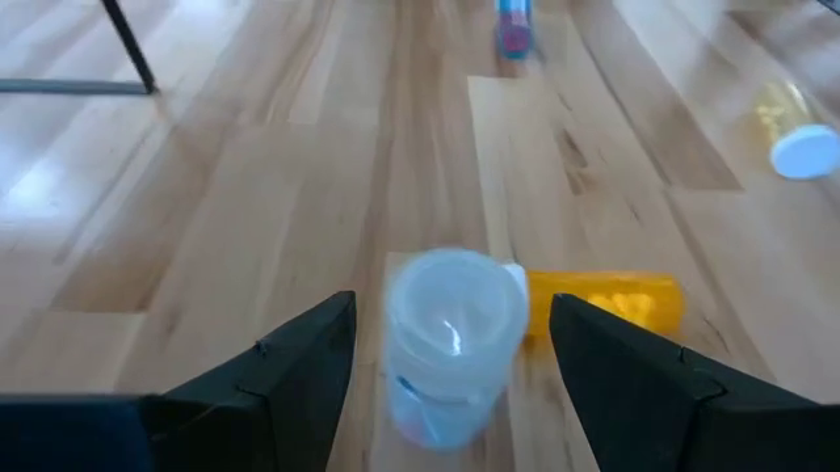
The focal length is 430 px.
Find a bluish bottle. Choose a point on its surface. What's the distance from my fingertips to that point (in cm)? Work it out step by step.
Where the fingertips would meet: at (462, 313), depth ≈ 11.0 cm
Bluish bottle: at (515, 32), depth ≈ 29.0 cm
Ahead = object depth - fingertip depth = 29.0 - 11.0 = 18.0 cm
Right of the fingertips ≈ 5.3 cm
Down from the fingertips ≈ -16.1 cm
Distance = √(ahead² + right² + down²) = √(18.0² + 5.3² + (-16.1)²) = 24.7 cm
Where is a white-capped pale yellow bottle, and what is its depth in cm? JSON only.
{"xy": [803, 142], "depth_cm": 20.7}
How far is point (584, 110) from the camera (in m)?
0.252
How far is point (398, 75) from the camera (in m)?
0.274
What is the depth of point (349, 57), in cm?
28.9
